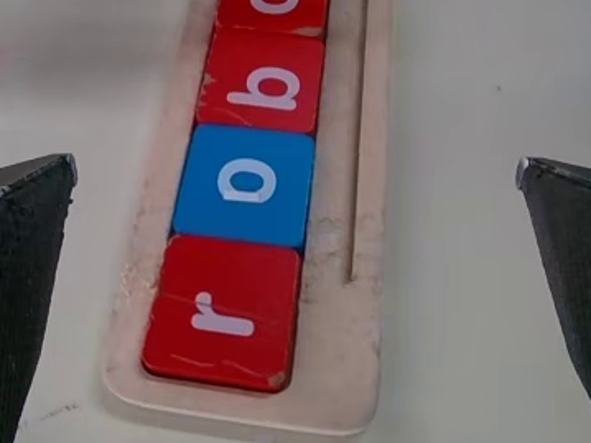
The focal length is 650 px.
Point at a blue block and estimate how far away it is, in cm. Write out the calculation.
Pixel: (247, 177)
Edges: (183, 176), (309, 192)
Apparent size = √((309 − 183)² + (192 − 176)²) = 127 px
Real size ≈ 3.1 cm
Depth = focal length × real size / apparent size = 650 × 3.1 / 127 = 15.9 cm
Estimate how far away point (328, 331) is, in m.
0.14
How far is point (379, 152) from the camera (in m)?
0.17
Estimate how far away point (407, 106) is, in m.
0.18
